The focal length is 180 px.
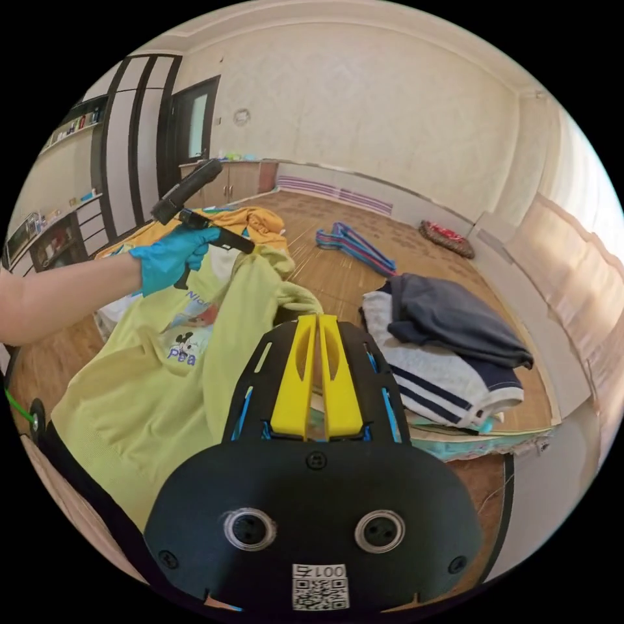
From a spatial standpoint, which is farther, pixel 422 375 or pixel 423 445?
pixel 423 445

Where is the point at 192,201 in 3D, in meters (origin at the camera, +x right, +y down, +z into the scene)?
(-1.681, -1.582, 1.867)

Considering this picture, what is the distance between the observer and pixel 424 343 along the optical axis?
264 millimetres

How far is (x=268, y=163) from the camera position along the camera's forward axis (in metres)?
1.628

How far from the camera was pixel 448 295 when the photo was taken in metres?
0.312

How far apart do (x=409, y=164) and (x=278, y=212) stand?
168.4 cm

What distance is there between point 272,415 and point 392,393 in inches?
1.94

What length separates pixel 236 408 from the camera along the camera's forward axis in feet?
0.204

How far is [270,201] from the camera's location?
149.2cm

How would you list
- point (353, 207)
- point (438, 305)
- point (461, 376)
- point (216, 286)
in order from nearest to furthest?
point (461, 376), point (438, 305), point (216, 286), point (353, 207)

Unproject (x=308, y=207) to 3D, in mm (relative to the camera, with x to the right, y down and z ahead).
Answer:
(-57, -988, 1485)

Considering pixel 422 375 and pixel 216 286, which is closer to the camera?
pixel 422 375

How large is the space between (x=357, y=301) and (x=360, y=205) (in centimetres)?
191.7

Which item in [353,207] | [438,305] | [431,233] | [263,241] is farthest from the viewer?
[353,207]

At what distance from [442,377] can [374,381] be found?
0.802 feet

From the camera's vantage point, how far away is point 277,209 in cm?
127.7

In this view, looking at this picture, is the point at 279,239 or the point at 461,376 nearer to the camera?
the point at 461,376

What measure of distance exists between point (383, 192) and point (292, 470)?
2.467 metres

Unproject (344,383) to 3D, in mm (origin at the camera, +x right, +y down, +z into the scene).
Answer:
(13, 28, 74)

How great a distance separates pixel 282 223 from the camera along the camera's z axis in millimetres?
760

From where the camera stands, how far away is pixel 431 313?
260 mm

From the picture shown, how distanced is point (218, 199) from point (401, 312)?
2.495 m

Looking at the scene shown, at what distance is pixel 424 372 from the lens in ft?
0.811
